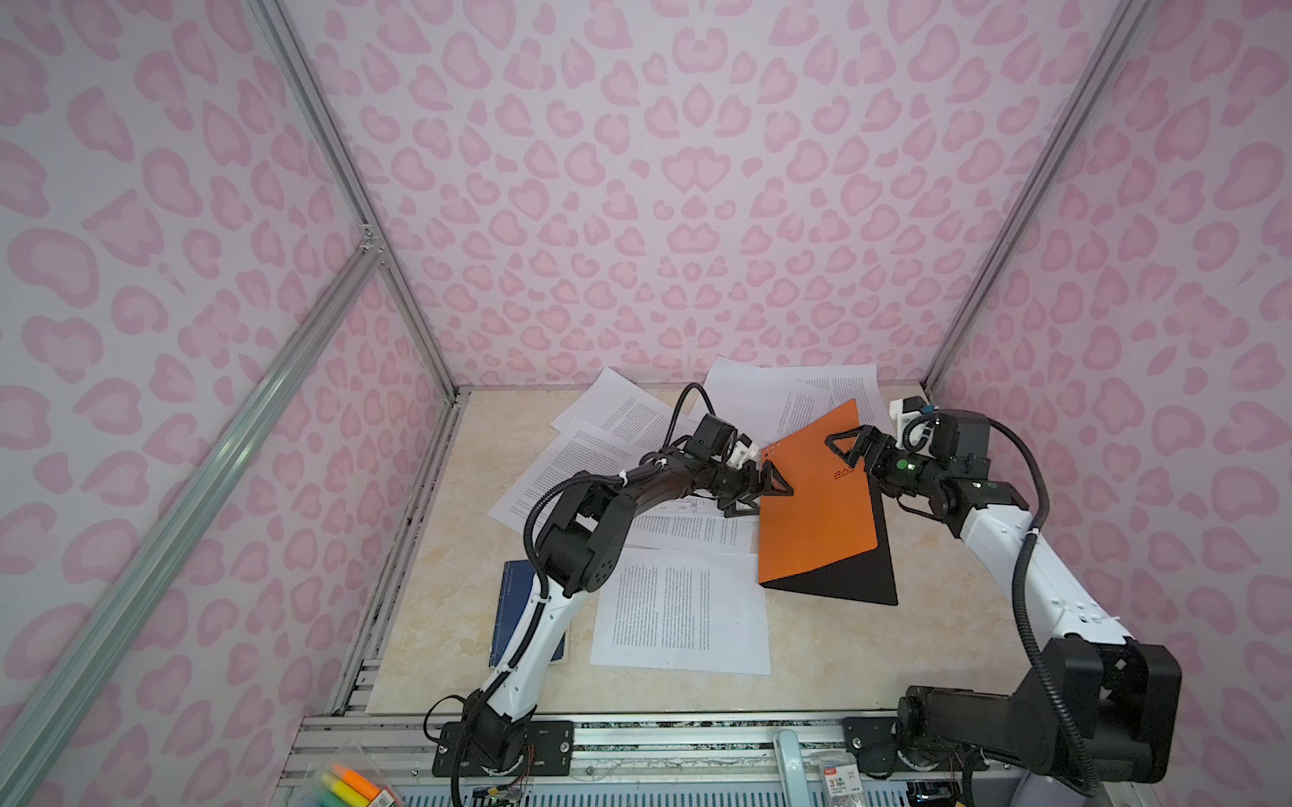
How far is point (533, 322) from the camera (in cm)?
112.9
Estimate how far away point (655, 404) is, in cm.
119.9
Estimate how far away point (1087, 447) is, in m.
0.826
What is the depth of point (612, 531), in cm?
60.8
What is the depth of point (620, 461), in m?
1.089
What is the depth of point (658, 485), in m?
0.713
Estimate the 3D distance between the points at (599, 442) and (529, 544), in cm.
56.6
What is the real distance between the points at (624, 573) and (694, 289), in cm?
59.5
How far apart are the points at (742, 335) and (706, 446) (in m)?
0.402
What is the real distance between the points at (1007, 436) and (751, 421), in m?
0.529
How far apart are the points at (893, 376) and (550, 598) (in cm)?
101.7
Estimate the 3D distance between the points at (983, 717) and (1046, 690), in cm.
18.4
